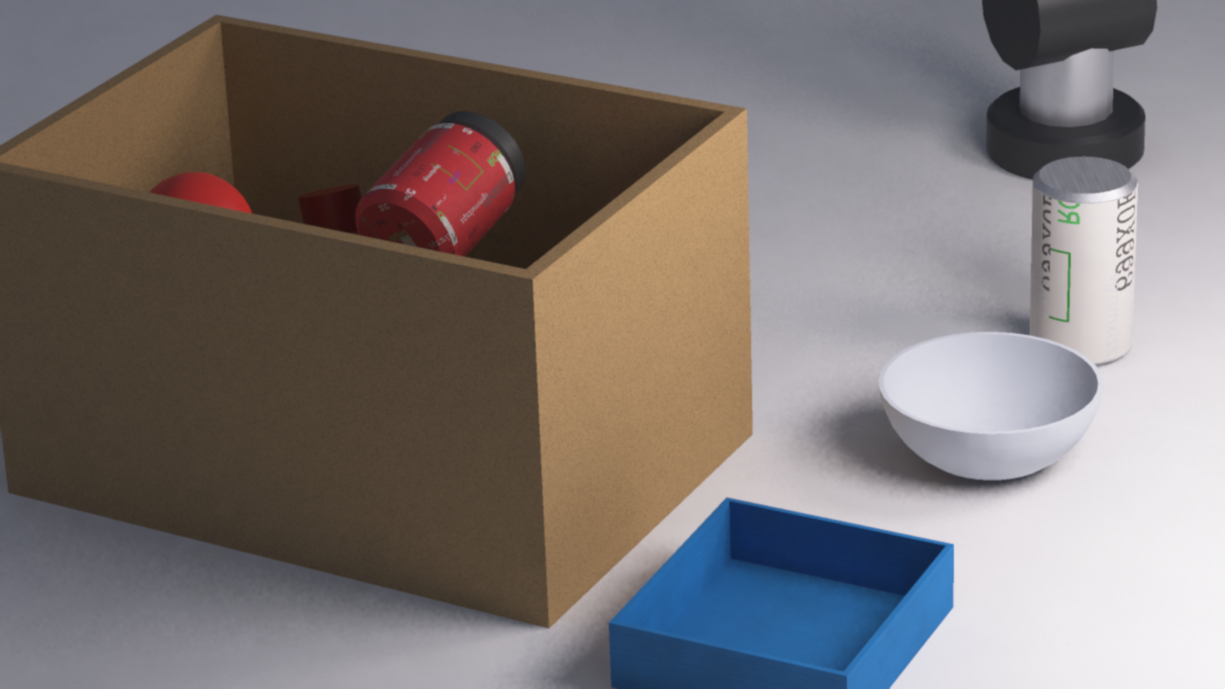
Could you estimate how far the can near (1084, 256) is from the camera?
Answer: 2.37 m.
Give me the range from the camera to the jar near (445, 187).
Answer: 2.22 m.
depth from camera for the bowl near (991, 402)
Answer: 2.34 m.
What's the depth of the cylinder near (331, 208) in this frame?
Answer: 2.30 m.
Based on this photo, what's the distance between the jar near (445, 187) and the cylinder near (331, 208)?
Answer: 0.11 m.
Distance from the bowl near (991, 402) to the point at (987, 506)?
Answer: 0.11 m.
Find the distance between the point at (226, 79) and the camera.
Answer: 2.41 m.
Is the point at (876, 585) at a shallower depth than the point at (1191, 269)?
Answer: Yes.
